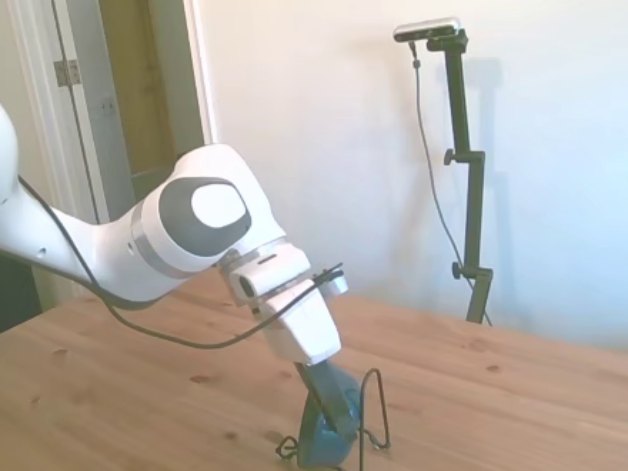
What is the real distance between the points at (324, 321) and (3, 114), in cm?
33.2
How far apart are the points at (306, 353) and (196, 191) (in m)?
0.18
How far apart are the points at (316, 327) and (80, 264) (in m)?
0.24
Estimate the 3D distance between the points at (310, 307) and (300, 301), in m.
0.01
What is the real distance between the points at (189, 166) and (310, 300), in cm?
18.9
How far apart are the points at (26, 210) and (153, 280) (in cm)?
13.9
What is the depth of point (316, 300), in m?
0.53
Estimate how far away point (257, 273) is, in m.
0.55
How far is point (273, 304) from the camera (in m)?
0.53
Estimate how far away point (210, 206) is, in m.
0.54
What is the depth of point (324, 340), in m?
0.52
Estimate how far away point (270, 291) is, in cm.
54.7
